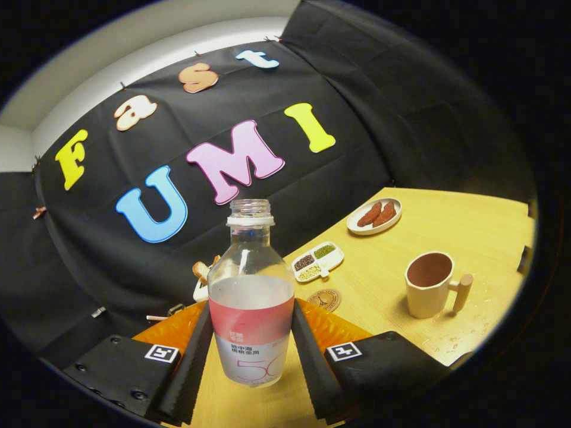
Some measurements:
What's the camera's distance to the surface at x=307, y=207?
33.4 in

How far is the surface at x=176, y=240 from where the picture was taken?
26.9 in

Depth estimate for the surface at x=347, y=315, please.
12.6 in

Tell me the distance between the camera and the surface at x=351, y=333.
3.4 in

